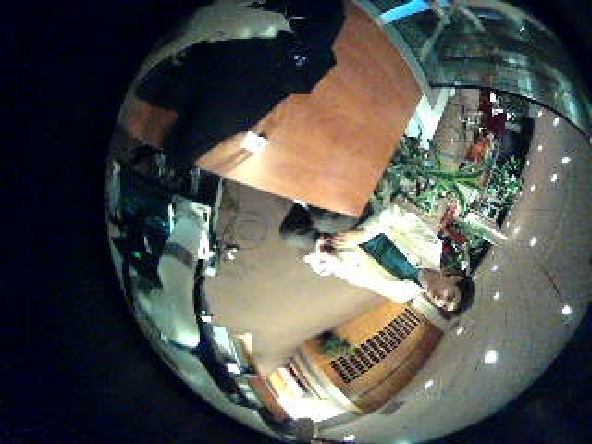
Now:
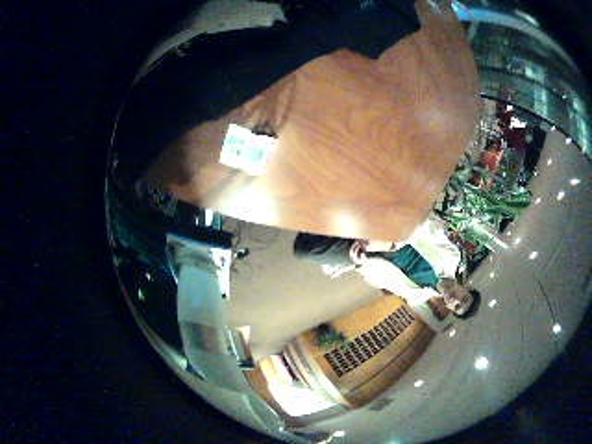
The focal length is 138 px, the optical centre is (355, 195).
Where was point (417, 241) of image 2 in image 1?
[388, 228]
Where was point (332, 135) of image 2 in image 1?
[259, 127]
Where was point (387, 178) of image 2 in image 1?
[306, 151]
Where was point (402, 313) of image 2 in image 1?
[407, 316]
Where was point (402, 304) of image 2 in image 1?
[405, 307]
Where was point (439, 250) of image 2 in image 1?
[413, 237]
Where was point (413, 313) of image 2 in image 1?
[418, 315]
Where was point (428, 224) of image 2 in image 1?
[397, 210]
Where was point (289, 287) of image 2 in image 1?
[284, 290]
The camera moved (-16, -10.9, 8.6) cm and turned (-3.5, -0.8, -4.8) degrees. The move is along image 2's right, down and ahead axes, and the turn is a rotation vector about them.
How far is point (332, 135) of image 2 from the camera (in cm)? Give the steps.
Same point in image 1: (259, 127)
Lens distortion: too large to triangulate
Estimated depth: about 14.4 cm
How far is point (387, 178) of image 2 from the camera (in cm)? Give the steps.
Same point in image 1: (306, 151)
Lens distortion: small
With the camera's turn undone = (306, 151) rotated by (3.5, 0.8, 4.8) degrees = (311, 138)
Parallax in x = 311 - 387 = -76 px
Pixels from centre = 311 - 355 = -44 px
Depth = (focal length * move right - pixels from centre * move ahead) / parallax = (138 * (-16) - (-44) * 8.6) / (-76) = (-2208 - (-378.4)) / (-76) = -1829.6 / (-76) = 24.1 cm
